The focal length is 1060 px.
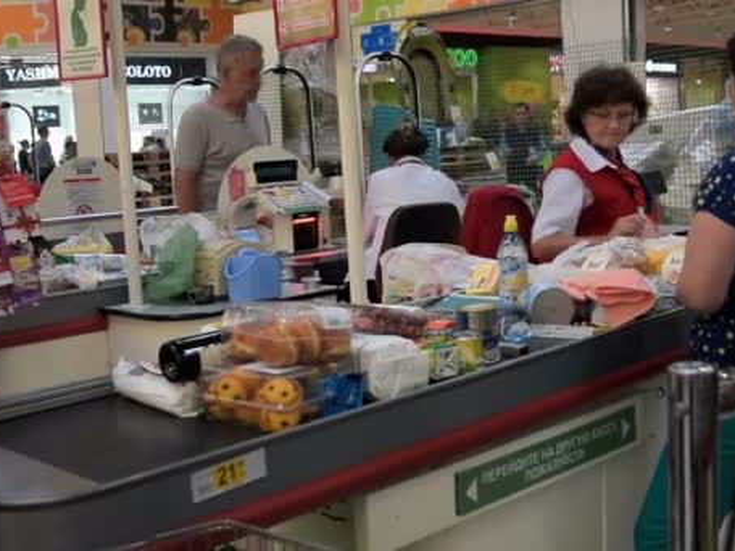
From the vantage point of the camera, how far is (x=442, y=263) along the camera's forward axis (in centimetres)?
329

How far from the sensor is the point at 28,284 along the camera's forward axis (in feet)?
11.2

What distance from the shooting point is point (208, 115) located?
534cm

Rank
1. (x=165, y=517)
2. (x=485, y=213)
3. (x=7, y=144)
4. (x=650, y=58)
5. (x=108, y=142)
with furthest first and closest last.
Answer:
(x=108, y=142)
(x=650, y=58)
(x=485, y=213)
(x=7, y=144)
(x=165, y=517)

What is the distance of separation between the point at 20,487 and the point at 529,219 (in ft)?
8.61

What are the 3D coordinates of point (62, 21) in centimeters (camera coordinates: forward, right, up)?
(387, -110, 91)

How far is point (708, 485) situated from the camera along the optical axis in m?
1.44

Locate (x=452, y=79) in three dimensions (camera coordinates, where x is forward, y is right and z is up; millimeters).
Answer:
(8401, 670, 1551)

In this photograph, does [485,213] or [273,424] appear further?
[485,213]

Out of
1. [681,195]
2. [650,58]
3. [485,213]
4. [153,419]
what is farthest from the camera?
[650,58]

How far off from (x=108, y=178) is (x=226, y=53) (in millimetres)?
1546

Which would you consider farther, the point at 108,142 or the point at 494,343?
the point at 108,142

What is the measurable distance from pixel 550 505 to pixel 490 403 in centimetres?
45

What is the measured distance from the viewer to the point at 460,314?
8.31 ft

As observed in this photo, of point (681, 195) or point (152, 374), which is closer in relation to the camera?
point (152, 374)

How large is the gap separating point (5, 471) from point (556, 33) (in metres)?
9.17

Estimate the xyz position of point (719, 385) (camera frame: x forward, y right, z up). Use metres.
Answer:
(1.36, 0.46, -0.14)

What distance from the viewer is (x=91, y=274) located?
4.14 metres

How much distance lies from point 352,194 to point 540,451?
92 cm

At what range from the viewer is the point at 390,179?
5.11 m

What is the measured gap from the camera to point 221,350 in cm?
223

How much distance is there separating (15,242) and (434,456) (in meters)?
1.75

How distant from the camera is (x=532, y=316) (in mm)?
2749
